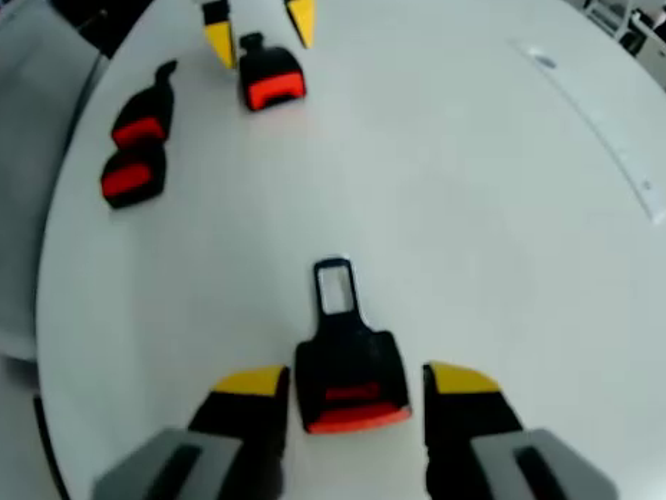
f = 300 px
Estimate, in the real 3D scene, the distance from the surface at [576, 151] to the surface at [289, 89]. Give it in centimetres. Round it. about 27 cm
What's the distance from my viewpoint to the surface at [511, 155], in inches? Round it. about 8 in
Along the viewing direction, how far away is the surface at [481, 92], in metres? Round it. about 0.23 m
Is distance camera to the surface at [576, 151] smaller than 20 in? yes
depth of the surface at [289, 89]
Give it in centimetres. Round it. about 21 cm
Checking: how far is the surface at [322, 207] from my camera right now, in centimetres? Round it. about 18 cm
